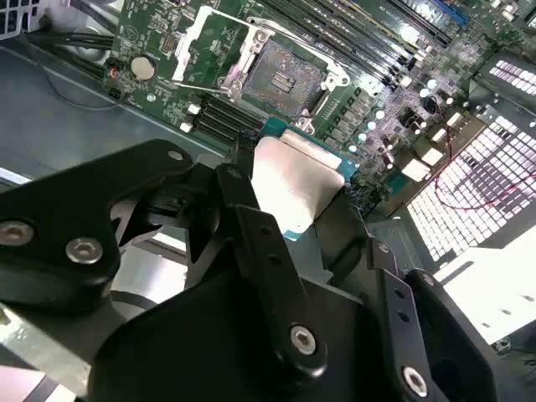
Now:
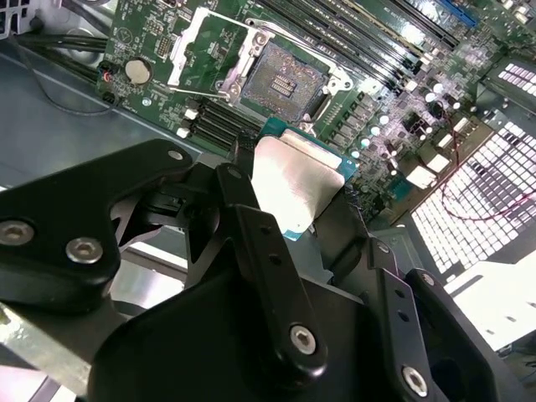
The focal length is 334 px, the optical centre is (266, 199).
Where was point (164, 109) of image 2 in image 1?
[168, 104]
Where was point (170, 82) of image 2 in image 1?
[174, 78]
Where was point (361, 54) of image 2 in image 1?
[357, 51]
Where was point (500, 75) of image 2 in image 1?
[491, 71]
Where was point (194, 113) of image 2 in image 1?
[197, 108]
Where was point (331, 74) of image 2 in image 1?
[328, 71]
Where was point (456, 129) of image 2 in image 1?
[449, 123]
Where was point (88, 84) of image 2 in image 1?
[94, 80]
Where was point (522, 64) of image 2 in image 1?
[511, 61]
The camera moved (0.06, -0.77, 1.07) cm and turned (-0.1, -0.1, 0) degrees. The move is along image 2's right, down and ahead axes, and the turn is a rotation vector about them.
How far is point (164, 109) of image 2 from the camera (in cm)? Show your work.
In image 1: (168, 104)
Lens distortion: small
Without the rotation = (168, 104) rotated by (0.1, 0.1, 0) degrees = (169, 103)
Shift in y = 103 - 109 = -6 px, too small to triangulate
Estimated depth ≈ 30.2 cm
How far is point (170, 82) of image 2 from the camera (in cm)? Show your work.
In image 1: (174, 78)
Lens distortion: small
Without the rotation = (174, 78) rotated by (0.1, 0.1, 0) degrees = (175, 77)
Shift in x = 175 - 170 = 5 px, too small to triangulate
Estimated depth ≈ 23.8 cm
